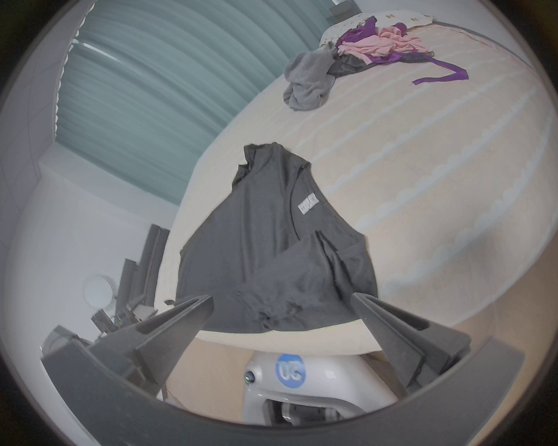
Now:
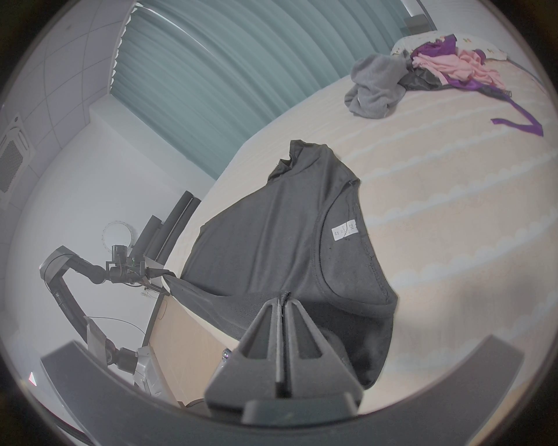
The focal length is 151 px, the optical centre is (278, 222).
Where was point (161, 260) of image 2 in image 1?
[149, 299]
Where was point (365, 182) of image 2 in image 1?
[314, 162]
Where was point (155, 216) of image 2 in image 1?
[128, 259]
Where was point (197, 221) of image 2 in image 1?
[174, 249]
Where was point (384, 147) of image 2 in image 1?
[323, 131]
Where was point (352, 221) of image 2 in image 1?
[312, 194]
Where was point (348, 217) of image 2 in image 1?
[307, 193]
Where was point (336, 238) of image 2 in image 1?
[303, 212]
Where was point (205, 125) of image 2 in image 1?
[154, 153]
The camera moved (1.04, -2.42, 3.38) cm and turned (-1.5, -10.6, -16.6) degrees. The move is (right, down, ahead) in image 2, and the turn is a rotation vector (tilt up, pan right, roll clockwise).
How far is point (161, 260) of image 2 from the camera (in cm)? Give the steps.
In image 1: (149, 299)
Lens distortion: too large to triangulate
Depth by eye ≈ 179.5 cm
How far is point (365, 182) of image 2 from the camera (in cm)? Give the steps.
In image 1: (314, 162)
Lens distortion: too large to triangulate
Depth by eye ≈ 20.4 cm
